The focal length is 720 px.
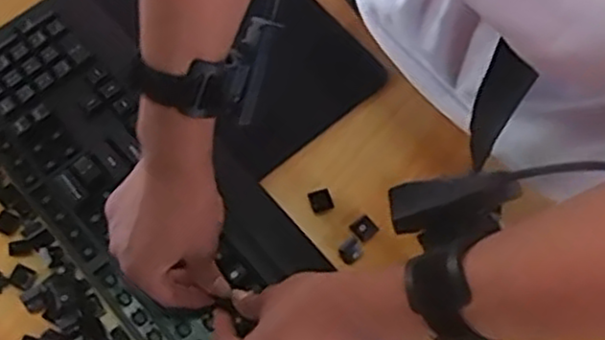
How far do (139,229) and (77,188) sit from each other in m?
0.117

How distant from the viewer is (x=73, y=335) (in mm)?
534

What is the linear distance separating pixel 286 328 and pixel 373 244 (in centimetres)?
14.7

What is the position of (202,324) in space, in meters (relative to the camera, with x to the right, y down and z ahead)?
(-0.077, 0.117, 0.539)

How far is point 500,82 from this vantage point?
459 millimetres

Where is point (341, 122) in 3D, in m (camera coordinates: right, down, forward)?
(0.032, -0.042, 0.627)

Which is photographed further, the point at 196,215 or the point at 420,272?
the point at 196,215

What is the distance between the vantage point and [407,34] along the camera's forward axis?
0.531 metres

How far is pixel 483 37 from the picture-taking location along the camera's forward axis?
0.501 m

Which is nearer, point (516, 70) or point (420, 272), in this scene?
point (420, 272)

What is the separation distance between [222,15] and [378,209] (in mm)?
245

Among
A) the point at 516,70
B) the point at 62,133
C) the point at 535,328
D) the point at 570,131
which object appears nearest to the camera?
the point at 535,328

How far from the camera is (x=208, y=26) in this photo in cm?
40.6

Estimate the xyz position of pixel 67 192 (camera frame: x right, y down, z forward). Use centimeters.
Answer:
(-18.9, 1.9, 55.9)

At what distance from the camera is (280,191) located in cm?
60.1

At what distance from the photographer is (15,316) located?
0.537 meters

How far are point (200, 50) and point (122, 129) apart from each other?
192 mm

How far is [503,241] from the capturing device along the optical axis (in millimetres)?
381

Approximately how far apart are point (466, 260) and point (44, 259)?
334mm

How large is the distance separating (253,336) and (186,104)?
0.160 m

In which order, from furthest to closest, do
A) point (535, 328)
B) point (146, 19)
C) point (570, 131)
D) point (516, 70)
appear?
1. point (570, 131)
2. point (516, 70)
3. point (146, 19)
4. point (535, 328)

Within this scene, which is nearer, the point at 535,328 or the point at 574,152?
the point at 535,328

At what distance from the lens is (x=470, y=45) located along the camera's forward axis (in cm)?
51.4
